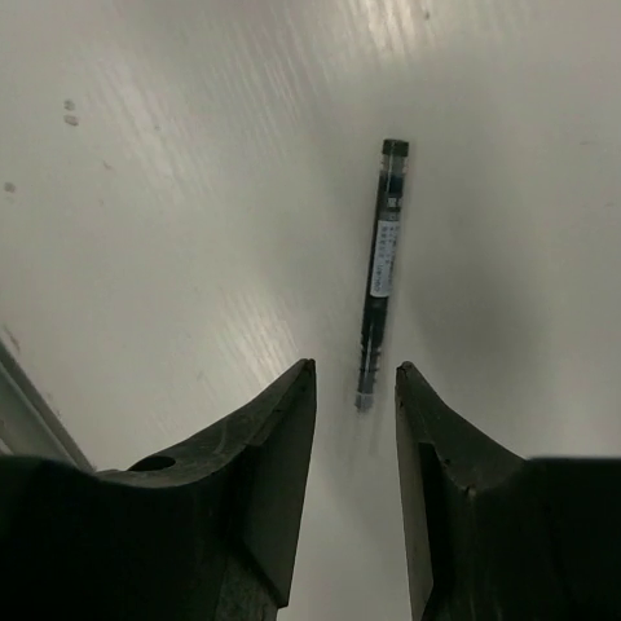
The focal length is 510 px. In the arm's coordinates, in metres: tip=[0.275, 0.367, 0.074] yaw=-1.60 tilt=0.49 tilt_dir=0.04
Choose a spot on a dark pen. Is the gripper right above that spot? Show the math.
Dark pen: at (395, 149)
Where the gripper would land: (365, 302)
Offset right in the picture ~ 0.010 m
Offset up in the picture ~ 0.058 m
Picture right, in the arm's axes = (cos(yaw), sin(yaw)) = (cos(-1.60), sin(-1.60)) = (-0.029, -1.000)
Picture up, in the arm's axes = (-sin(yaw), cos(yaw)) = (1.000, -0.029)
Move = offset right * picture right + offset up * picture up = 0.010 * (-0.029, -1.000) + 0.058 * (1.000, -0.029) = (0.058, -0.012) m
New position = tip + move = (0.275, 0.367) + (0.058, -0.012) = (0.333, 0.355) m
Distance to move = sqrt(0.058**2 + (-0.012)**2) = 0.059 m
Lined up (within 0.02 m)? 0.059 >= 0.02, so no
